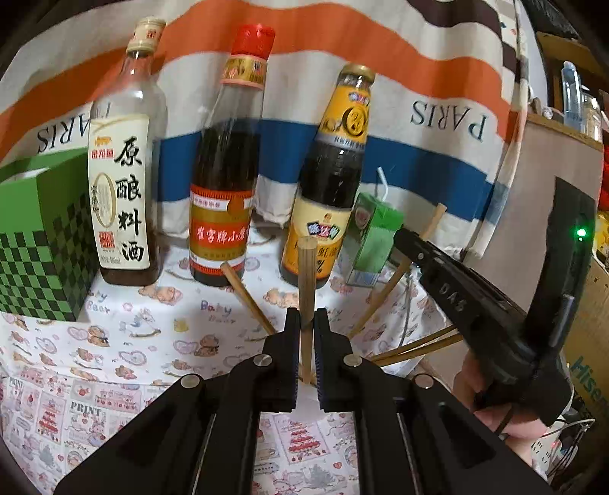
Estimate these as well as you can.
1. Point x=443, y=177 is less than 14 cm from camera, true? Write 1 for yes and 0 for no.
0
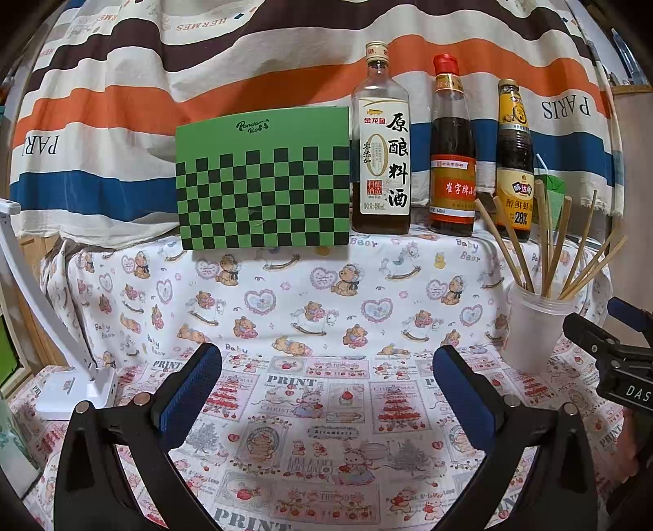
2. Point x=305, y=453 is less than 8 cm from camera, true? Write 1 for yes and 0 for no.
0
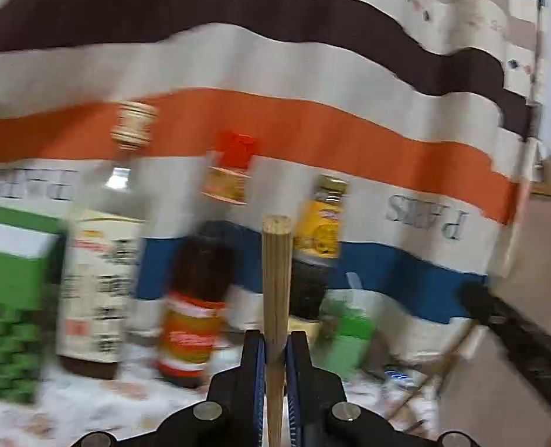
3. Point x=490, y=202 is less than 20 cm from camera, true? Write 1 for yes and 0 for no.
0
